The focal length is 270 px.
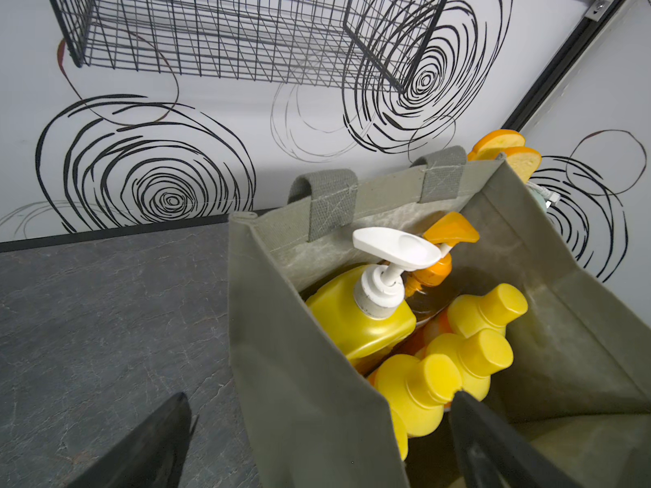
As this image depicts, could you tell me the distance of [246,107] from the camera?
1.402 feet

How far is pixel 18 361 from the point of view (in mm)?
316

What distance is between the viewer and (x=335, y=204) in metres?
0.177

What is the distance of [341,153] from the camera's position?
0.566m

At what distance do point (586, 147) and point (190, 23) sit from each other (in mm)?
746

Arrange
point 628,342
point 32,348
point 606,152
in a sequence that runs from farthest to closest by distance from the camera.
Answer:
point 606,152 > point 32,348 > point 628,342

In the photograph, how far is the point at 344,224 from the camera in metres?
0.193

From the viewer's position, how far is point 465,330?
0.254 metres

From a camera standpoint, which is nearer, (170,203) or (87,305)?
(87,305)

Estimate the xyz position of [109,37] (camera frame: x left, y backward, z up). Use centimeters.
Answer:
(24.7, -30.7, 22.1)

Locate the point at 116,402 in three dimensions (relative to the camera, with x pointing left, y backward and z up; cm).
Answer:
(24.8, -31.6, -17.7)

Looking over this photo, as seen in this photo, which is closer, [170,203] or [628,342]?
[628,342]

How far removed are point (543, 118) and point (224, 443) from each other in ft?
2.786

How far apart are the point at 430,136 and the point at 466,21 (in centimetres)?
20.5

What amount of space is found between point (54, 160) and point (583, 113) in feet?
3.087

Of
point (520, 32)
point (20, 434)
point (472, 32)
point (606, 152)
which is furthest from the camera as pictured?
point (606, 152)

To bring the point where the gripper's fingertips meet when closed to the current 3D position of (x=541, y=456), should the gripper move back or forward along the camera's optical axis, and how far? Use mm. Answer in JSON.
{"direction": "back", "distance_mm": 29}

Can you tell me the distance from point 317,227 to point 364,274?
0.054 metres

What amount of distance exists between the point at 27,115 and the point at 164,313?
11.22 inches

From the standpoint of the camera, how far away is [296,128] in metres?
0.486

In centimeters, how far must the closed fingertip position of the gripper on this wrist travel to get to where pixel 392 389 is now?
12.6

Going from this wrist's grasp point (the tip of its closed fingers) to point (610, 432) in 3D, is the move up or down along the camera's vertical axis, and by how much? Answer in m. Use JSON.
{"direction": "down", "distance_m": 0.065}

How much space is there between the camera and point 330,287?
9.12 inches

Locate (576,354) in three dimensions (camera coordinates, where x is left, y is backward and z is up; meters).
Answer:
(-0.190, -0.210, -0.078)

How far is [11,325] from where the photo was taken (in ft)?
1.098

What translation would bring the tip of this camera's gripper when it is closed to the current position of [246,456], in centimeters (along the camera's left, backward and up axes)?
(9.1, -22.2, -18.4)

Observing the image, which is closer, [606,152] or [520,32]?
[520,32]
